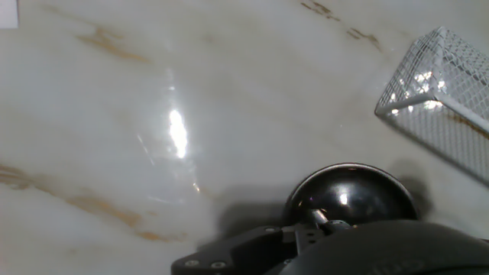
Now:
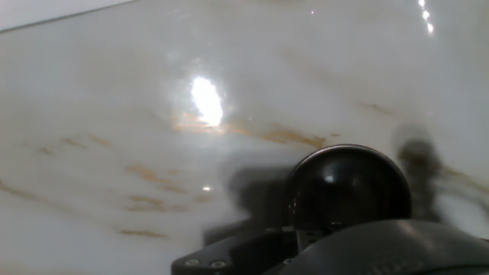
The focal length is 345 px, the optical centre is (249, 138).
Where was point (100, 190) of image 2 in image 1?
out of view
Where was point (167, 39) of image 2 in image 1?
out of view
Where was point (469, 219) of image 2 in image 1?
out of view
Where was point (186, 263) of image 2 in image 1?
on the gripper
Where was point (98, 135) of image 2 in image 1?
out of view
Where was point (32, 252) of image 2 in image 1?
out of view
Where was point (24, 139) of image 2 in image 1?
out of view
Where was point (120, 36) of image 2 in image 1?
out of view
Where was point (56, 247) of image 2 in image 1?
out of view
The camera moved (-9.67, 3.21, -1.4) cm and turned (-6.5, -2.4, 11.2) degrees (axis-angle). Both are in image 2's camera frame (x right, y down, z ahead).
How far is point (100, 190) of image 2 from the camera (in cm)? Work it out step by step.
Same point in image 1: out of view, so can't triangulate
Depth ≈ 21.2 cm
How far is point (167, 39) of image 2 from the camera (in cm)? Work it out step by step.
Same point in image 1: out of view, so can't triangulate
Depth ≈ 21.5 cm
